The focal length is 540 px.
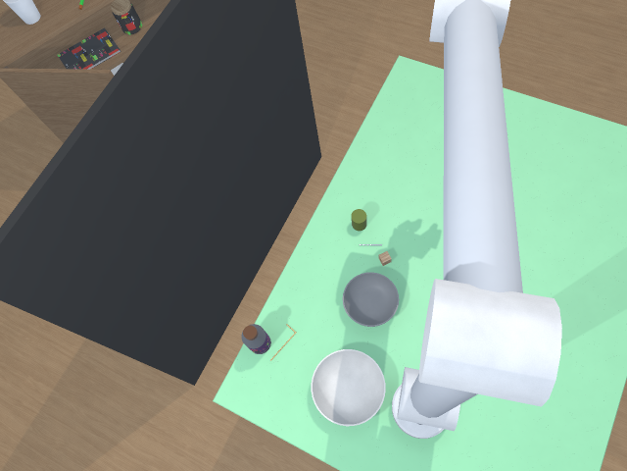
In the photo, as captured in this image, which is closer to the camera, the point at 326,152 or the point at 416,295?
the point at 416,295

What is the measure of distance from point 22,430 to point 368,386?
1514mm

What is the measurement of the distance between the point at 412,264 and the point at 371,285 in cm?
11.2

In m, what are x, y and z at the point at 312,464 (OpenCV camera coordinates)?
(-0.005, 0.788, 1.845)

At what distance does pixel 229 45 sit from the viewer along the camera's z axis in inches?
51.89

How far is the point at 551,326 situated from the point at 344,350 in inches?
30.46

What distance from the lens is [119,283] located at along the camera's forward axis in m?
1.278

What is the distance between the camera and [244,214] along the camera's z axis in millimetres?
1800

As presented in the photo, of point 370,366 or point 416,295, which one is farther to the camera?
point 416,295

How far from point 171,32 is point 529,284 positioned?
955 millimetres

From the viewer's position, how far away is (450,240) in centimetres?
51.8

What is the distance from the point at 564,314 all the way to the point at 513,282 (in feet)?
2.710

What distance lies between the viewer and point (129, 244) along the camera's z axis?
49.50 inches

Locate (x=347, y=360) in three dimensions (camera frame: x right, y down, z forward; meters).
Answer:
(0.075, 0.277, 1.185)

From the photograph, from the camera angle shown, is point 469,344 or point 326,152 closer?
point 469,344

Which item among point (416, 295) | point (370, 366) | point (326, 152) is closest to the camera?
point (370, 366)

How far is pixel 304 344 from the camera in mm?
1226

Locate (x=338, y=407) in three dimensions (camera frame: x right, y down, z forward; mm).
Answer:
(54, 372, 1158)

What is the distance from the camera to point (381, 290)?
125.0 centimetres

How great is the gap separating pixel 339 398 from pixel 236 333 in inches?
37.59

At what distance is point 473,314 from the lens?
436mm

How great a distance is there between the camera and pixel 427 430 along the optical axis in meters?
1.095

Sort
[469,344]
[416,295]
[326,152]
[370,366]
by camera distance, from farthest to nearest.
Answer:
[326,152]
[416,295]
[370,366]
[469,344]
